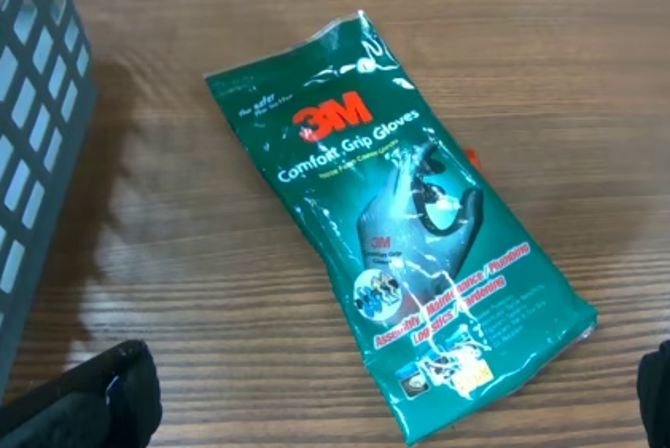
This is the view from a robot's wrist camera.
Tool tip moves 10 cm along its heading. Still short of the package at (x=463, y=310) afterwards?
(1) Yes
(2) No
1
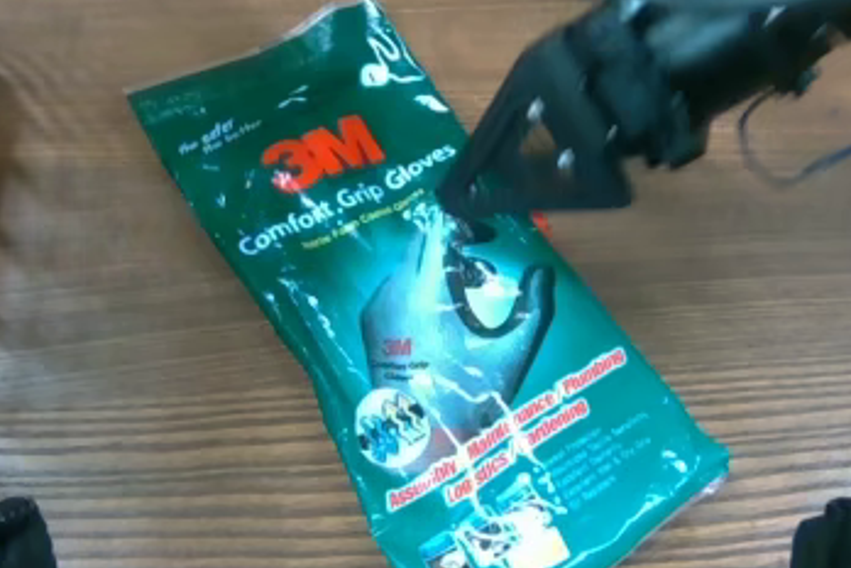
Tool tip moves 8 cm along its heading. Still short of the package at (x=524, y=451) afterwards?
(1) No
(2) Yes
2
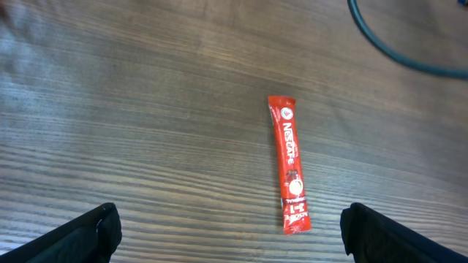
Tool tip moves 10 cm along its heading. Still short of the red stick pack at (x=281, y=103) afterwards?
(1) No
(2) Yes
2
